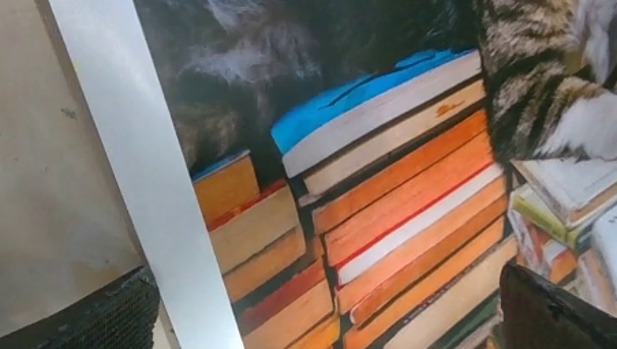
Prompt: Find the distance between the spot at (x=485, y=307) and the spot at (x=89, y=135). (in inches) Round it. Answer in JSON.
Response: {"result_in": 7}

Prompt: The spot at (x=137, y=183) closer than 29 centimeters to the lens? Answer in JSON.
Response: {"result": true}

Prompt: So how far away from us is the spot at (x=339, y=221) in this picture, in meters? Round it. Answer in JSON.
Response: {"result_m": 0.18}

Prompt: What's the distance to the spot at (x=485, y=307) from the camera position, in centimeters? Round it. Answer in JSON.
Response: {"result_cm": 24}

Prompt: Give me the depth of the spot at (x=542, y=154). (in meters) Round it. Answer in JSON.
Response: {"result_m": 0.23}

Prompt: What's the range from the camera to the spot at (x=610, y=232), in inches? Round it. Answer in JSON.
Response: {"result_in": 11}

